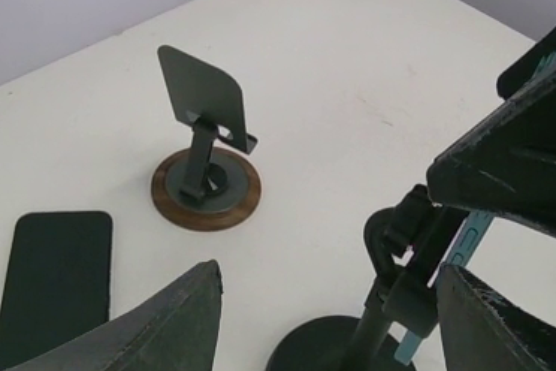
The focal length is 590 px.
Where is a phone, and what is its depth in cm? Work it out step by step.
Position in the image: (60, 255)
Endpoints: (5, 285), (108, 302)
Size in pixels = √((108 − 5)² + (302 − 285)²) = 104 px
Physical size ≈ 7.3 cm
Distance from the camera = focal length × physical size / size in pixels = 590 × 7.3 / 104 = 41.4 cm
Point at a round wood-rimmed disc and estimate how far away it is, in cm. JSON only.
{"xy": [198, 220], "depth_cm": 48.3}
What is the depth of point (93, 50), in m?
0.604
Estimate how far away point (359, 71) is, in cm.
65.9
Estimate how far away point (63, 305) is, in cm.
41.2
